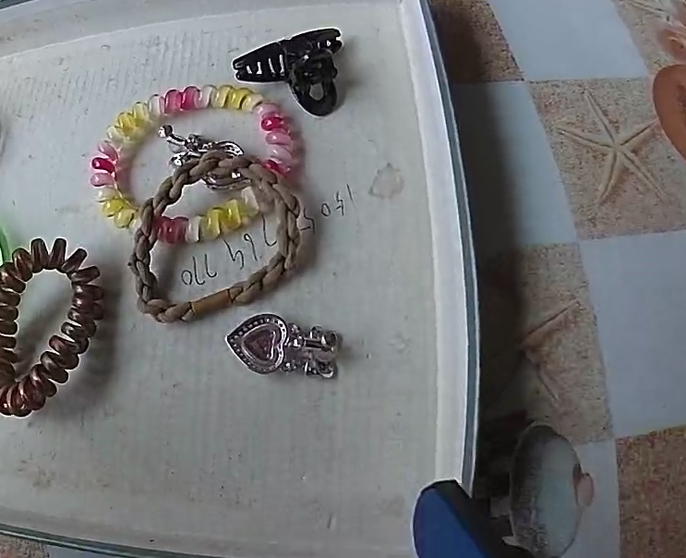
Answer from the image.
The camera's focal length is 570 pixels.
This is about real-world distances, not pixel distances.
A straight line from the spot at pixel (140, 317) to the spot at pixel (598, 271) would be 15.8 centimetres long.
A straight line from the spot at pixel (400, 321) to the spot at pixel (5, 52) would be 21.8 centimetres long.
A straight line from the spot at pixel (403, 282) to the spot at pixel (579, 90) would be 11.2 centimetres long.
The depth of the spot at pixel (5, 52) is 22.2 centimetres.
